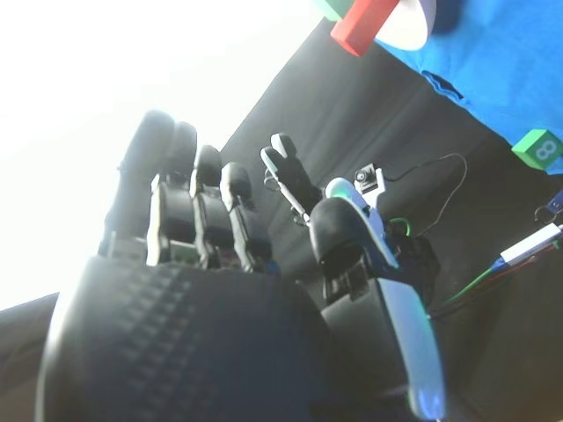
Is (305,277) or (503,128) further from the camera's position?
(305,277)

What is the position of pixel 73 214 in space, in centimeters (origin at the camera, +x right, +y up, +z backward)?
(-36.4, 2.9, -48.4)

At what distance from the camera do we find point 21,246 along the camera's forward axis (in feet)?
1.516

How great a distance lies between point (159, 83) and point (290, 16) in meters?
0.245

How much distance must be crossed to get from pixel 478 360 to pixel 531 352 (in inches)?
4.17

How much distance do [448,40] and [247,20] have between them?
32.3cm

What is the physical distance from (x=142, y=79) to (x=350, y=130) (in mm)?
507

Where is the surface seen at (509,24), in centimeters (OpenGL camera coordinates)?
(14.8, 14.1, -19.0)

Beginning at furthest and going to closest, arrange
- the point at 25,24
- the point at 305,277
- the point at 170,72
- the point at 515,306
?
the point at 305,277, the point at 515,306, the point at 170,72, the point at 25,24

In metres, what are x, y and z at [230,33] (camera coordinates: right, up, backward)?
(-0.093, 0.311, -0.452)

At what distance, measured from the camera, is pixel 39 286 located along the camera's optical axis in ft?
1.716

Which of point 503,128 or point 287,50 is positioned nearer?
point 503,128

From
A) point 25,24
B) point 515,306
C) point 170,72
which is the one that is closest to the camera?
point 25,24

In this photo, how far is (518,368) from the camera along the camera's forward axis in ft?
1.972

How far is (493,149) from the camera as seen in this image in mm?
654

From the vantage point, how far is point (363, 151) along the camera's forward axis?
77.1 centimetres

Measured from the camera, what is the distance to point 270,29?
1.577 feet

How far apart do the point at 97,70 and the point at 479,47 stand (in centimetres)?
44.9

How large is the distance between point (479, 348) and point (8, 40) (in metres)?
0.947

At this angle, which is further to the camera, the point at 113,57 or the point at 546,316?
the point at 546,316

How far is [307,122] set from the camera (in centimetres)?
77.5

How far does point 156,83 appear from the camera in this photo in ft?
1.437

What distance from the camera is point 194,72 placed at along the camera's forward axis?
0.461m
